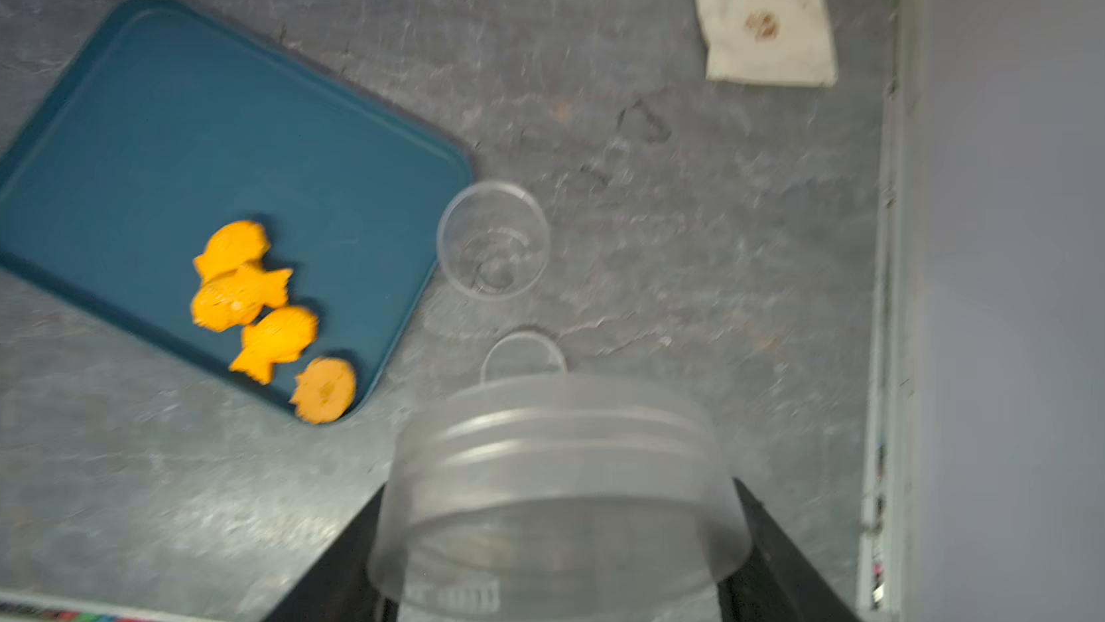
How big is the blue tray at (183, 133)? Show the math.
Physical size ≈ 31.0 cm
Opposite edges: (39, 108), (418, 297)
Apparent size = √((418 - 39)² + (297 - 108)²) = 424 px
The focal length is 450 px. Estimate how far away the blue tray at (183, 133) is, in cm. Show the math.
Depth = focal length × physical size / apparent size = 450 × 31.0 / 424 = 32.9 cm
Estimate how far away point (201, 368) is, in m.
0.317
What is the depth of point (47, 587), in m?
0.295
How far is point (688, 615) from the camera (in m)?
0.344
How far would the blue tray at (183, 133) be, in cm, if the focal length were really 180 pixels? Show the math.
Depth = focal length × physical size / apparent size = 180 × 31.0 / 424 = 13.2 cm
